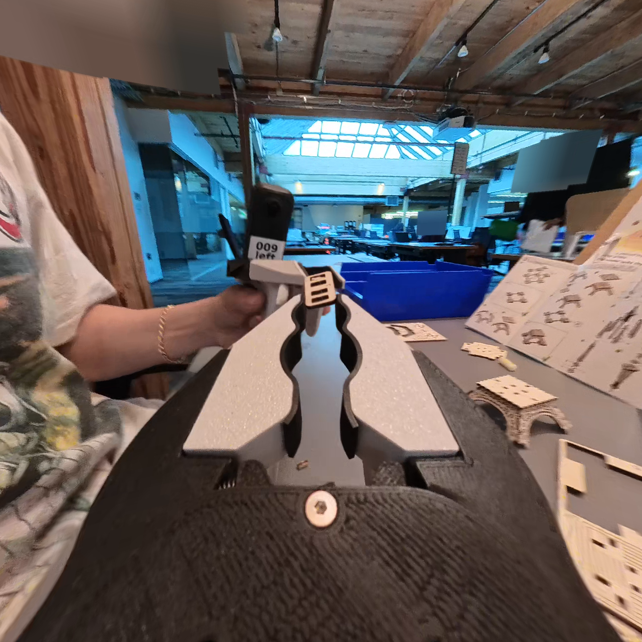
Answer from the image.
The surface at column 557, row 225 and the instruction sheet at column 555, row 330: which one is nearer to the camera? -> The instruction sheet at column 555, row 330
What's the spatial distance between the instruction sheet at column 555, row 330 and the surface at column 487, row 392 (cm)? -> 21.7 centimetres
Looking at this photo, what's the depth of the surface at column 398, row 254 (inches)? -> 162.0 inches
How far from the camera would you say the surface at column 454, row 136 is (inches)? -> 189.4 inches
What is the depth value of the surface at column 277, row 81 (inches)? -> 166.4 inches
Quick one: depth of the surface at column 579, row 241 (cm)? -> 168.7 centimetres
